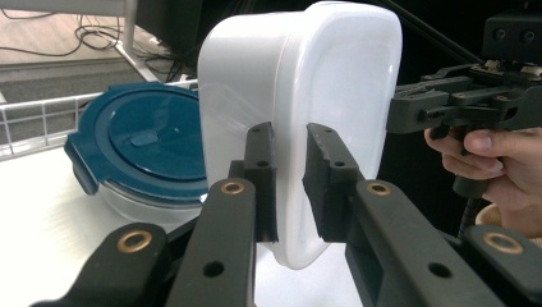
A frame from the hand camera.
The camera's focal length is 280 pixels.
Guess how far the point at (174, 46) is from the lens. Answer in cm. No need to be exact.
204 cm
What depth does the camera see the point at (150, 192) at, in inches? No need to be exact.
8 in
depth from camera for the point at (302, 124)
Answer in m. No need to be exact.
0.12 m
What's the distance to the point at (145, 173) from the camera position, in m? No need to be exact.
0.21 m
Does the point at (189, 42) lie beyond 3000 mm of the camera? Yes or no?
No
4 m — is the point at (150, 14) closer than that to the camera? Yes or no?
Yes
